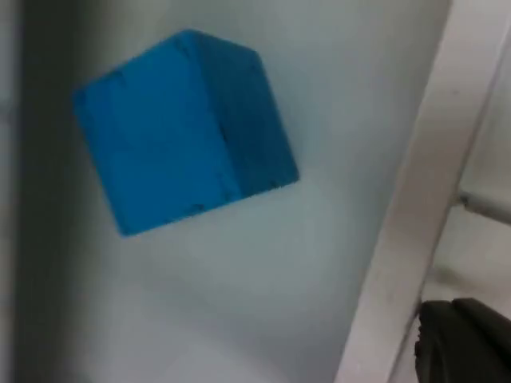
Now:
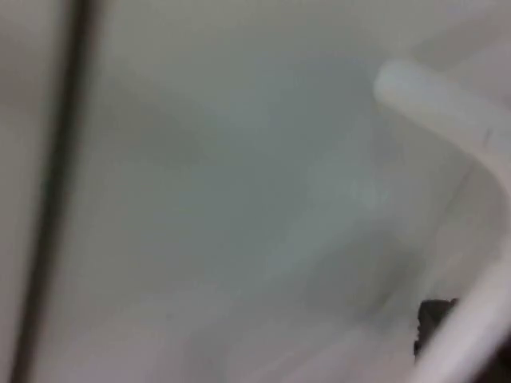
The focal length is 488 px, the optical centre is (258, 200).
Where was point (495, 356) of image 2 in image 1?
on the gripper
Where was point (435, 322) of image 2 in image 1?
on the gripper
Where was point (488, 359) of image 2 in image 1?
on the gripper
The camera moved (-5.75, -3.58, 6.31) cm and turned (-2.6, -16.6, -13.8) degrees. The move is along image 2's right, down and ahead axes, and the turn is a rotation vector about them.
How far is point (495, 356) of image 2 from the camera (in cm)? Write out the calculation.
Same point in image 1: it moves with the camera, so can't triangulate
Depth ≈ 9.2 cm
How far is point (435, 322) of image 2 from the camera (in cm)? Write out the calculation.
Same point in image 1: it moves with the camera, so can't triangulate
Depth ≈ 10.8 cm
